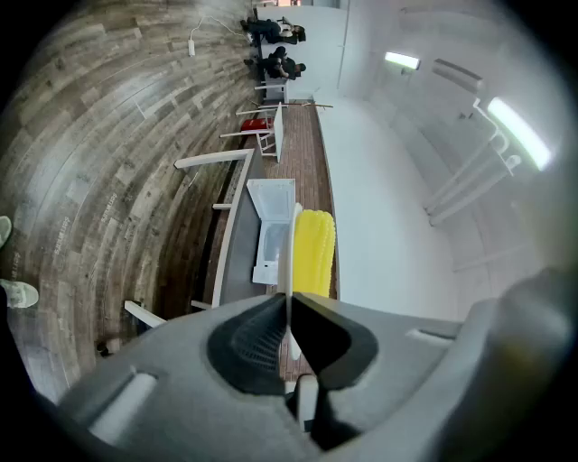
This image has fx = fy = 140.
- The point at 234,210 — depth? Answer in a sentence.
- The point at 234,210 sits about 63.3cm away.
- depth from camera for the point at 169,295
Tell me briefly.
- 85.9cm or so.
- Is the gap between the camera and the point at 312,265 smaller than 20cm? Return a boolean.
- True
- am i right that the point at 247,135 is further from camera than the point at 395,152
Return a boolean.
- True
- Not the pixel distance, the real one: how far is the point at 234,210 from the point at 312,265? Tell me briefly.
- Roughly 58.7cm.
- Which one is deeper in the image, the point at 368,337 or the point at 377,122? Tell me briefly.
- Looks like the point at 377,122.
